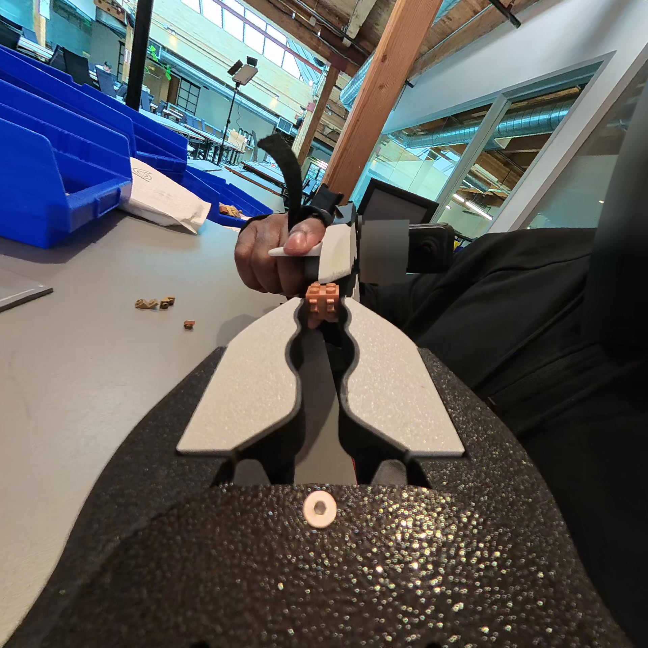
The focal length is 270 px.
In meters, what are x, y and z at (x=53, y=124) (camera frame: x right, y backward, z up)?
(-0.353, -0.355, 0.260)

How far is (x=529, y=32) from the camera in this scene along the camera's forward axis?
7.744 ft

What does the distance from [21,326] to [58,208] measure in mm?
126

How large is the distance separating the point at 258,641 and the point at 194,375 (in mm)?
61

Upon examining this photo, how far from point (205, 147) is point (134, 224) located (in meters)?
5.732

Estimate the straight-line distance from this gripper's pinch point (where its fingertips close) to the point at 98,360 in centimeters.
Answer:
16.9

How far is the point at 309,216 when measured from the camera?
0.212 meters

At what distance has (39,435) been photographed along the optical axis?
14.0 centimetres

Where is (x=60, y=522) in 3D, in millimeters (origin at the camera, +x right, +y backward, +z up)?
(-114, -118, -86)

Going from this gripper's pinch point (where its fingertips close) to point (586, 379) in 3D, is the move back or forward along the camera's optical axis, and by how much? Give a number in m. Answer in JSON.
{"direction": "forward", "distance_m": 0.050}

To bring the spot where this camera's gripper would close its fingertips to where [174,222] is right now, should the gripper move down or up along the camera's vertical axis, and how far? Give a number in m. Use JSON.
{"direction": "up", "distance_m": 0.158}

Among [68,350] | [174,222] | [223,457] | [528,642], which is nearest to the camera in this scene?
[528,642]

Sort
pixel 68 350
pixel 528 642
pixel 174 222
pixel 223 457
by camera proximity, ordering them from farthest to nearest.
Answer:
pixel 174 222, pixel 68 350, pixel 223 457, pixel 528 642

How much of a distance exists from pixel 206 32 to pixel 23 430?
740.8 cm

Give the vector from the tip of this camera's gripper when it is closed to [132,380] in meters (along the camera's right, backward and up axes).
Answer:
(-0.133, -0.047, -0.050)

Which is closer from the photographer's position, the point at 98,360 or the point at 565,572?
the point at 565,572

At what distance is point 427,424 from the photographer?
0.068 meters

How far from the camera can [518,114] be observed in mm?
2904

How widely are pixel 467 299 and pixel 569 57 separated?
292.2 cm

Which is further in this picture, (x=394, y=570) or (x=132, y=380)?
(x=132, y=380)

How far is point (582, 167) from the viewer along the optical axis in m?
1.760

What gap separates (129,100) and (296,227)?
61.07 inches

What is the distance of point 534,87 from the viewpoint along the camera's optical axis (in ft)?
7.273

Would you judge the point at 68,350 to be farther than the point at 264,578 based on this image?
Yes

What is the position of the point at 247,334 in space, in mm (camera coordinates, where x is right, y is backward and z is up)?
(-28, -100, -4)

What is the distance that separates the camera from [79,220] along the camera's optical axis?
27.2cm

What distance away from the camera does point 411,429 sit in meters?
0.067
